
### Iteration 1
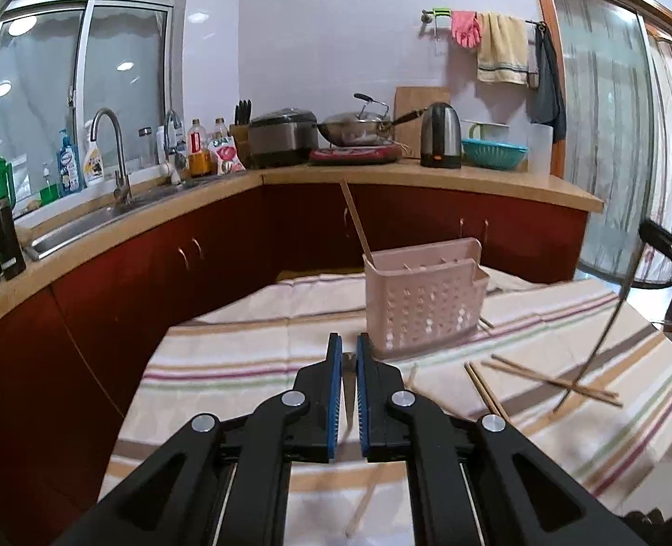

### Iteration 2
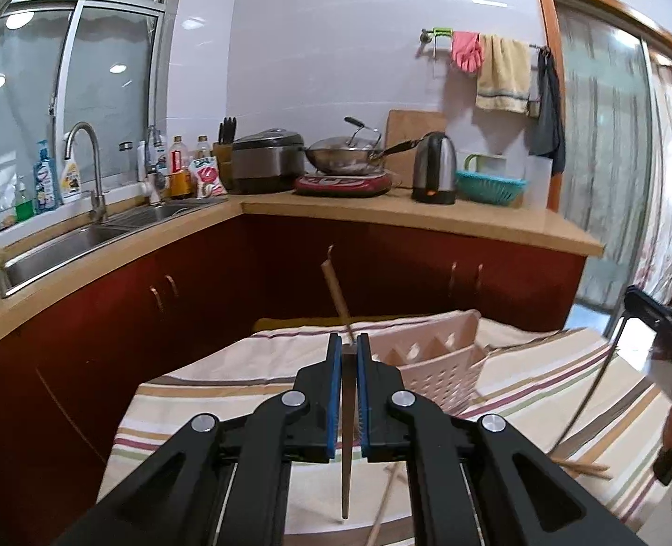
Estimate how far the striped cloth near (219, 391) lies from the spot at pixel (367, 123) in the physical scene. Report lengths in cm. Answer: 121.3 cm
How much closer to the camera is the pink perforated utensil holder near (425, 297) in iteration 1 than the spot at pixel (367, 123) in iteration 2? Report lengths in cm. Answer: 84.0 cm
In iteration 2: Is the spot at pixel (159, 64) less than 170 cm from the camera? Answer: Yep
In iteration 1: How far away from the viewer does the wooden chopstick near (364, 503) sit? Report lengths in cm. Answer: 21.2 cm
